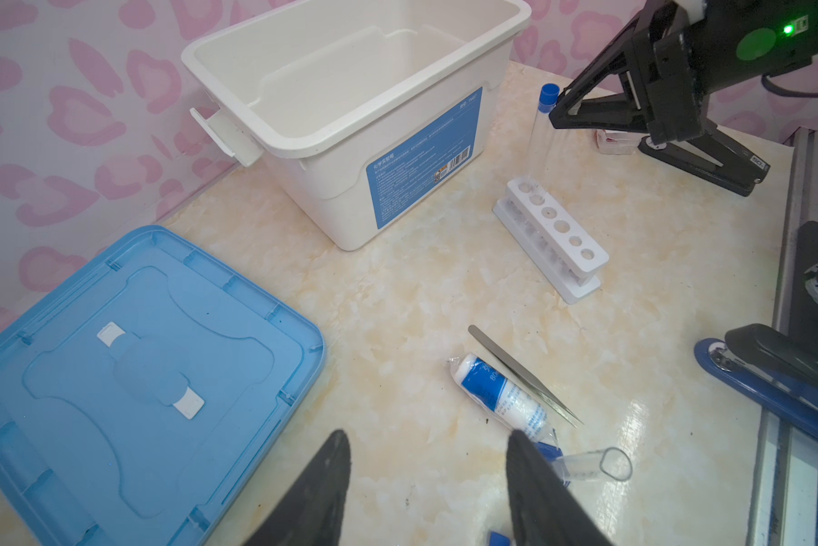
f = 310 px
Would cropping away the right half of this picture keep the blue cap near column 550, row 92 in view? Answer: no
Zoomed in at the bottom of this image and scrolling up, which of the blue cap near column 550, row 92 or the blue-labelled white bottle near column 498, row 395 comes into view first? Answer: the blue-labelled white bottle
